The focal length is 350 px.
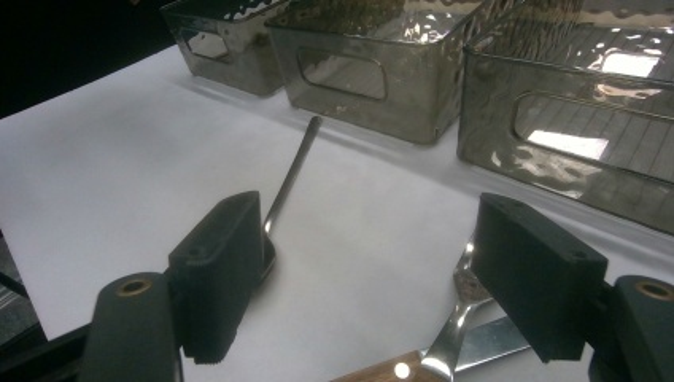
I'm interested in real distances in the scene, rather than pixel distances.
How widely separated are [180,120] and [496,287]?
33.9cm

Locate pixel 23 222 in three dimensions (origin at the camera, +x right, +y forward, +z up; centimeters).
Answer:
(-24.4, 26.7, -2.4)

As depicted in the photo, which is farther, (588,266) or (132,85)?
(132,85)

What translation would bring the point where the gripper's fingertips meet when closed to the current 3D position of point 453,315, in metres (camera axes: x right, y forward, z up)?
(0.044, 0.042, -0.049)

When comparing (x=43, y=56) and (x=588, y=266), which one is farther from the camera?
(x=43, y=56)

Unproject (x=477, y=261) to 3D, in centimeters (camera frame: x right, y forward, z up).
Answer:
(4.3, 10.5, -2.2)

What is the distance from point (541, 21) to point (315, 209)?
232 mm

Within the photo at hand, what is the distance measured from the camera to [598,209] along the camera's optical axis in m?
0.189

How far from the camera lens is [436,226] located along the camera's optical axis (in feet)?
0.664

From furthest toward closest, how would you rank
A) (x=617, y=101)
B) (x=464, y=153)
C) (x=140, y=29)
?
(x=140, y=29)
(x=464, y=153)
(x=617, y=101)

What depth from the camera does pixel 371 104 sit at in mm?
258

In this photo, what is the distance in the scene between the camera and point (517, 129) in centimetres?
19.4

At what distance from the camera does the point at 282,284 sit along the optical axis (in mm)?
191

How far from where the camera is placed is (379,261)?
192 mm

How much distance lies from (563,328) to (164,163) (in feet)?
0.991

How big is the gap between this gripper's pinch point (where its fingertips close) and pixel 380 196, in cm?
11.7

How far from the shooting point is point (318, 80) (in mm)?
284

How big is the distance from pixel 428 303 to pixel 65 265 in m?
0.232

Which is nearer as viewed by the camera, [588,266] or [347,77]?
[588,266]

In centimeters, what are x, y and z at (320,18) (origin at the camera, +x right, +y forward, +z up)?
(-1.6, 34.8, 17.4)

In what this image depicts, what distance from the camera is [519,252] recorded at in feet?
0.269

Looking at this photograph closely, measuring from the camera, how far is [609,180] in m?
0.175

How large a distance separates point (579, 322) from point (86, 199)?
325 mm

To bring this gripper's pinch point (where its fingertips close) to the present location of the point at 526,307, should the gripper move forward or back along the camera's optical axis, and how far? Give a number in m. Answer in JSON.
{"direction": "back", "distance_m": 0.033}

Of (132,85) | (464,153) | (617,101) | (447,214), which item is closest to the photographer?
(617,101)

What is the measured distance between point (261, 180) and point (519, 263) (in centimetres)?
20.4

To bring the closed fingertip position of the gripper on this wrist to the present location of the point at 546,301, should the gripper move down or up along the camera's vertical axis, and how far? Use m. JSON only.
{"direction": "down", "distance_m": 0.017}
